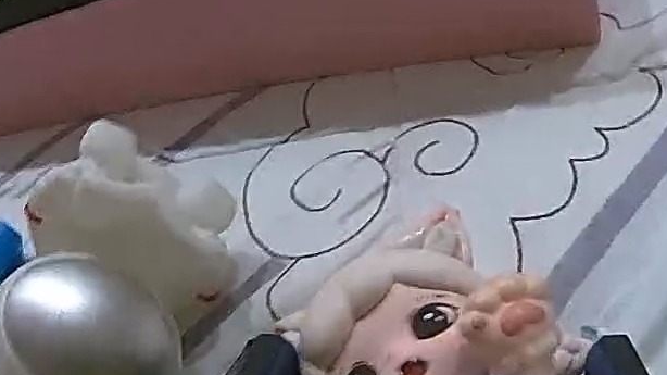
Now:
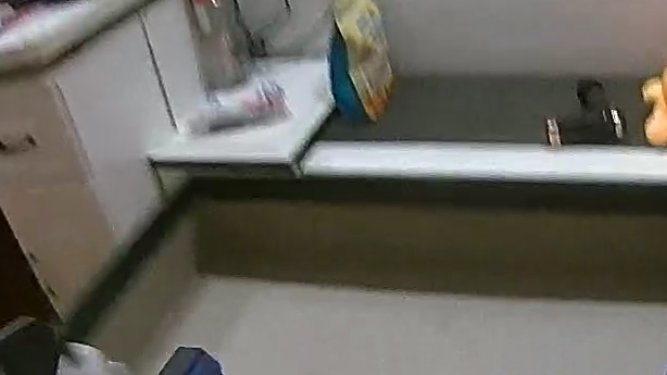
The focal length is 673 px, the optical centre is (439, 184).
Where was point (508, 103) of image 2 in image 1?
out of view
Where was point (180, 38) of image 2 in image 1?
out of view
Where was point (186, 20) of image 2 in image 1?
out of view
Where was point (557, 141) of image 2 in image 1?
out of view
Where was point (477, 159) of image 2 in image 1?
out of view
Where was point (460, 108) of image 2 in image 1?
out of view
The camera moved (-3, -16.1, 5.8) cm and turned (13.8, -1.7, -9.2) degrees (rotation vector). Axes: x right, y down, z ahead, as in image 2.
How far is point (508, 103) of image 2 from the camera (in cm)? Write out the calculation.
Same point in image 1: out of view, so can't triangulate
Depth ≈ 117.3 cm
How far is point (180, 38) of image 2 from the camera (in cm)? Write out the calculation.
Same point in image 1: out of view, so can't triangulate
Depth ≈ 119.9 cm
